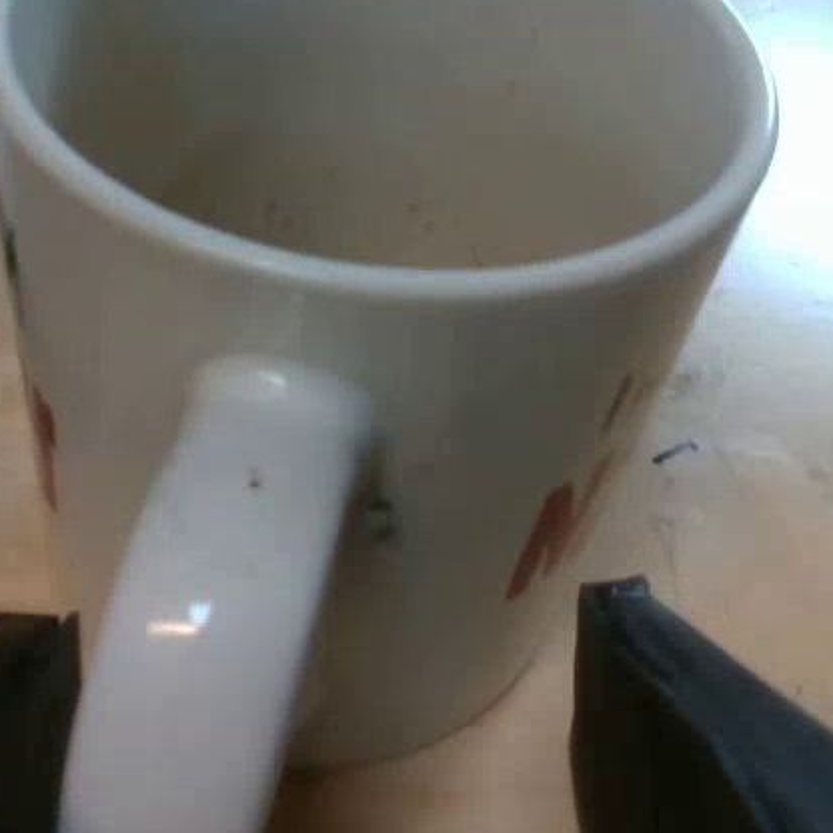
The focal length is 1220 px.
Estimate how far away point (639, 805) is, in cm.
10.0
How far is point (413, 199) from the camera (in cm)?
18.0
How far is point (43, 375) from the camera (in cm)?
13.3
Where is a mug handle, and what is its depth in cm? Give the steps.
Position in the image: (183, 715)
Endpoints: (111, 597), (307, 654)
Apparent size = sqrt((307 - 111)**2 + (654 - 597)**2) = 204 px
Real size ~ 1.6 cm
Depth = focal length * real size / apparent size = 1220 * 1.6 / 204 = 9.6 cm
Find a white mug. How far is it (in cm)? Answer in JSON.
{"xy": [375, 191], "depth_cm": 18.0}
